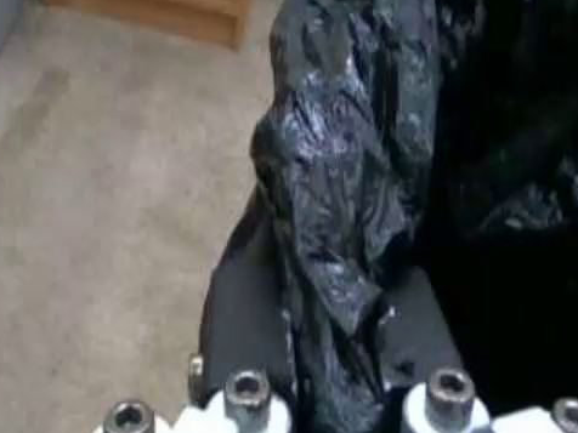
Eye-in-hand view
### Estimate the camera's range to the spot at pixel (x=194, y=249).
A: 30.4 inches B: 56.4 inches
A

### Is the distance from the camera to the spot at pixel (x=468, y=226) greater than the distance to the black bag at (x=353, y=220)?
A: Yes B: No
A

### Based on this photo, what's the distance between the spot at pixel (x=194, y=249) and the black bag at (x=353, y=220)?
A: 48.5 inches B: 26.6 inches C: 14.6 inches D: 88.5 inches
B

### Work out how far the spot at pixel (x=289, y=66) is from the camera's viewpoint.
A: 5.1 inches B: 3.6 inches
A

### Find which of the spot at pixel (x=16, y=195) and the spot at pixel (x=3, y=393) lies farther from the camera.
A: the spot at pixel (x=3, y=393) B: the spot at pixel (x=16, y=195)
B

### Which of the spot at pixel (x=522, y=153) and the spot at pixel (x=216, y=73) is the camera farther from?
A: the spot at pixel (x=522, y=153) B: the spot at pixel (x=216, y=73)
B

